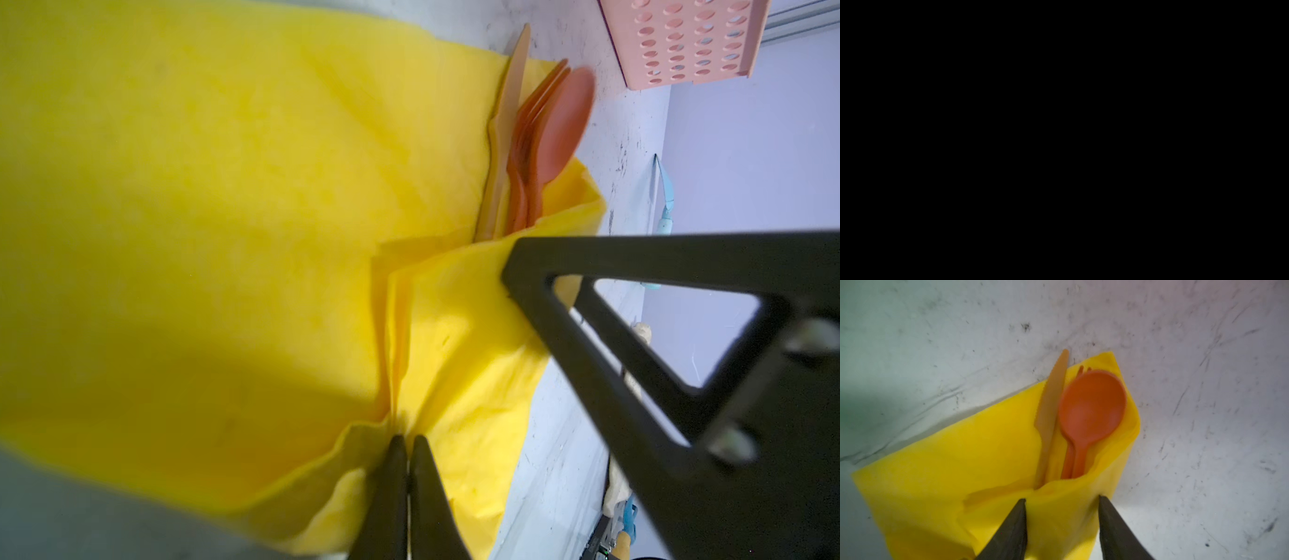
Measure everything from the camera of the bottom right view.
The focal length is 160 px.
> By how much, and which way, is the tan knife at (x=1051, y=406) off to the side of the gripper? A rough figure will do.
left: 6mm
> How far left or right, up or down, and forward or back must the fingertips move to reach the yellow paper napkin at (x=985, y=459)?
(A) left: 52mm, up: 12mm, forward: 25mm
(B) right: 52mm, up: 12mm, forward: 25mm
A
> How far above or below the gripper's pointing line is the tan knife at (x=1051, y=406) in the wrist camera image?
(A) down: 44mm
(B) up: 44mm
B
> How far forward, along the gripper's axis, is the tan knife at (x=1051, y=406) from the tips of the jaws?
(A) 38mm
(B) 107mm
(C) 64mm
A
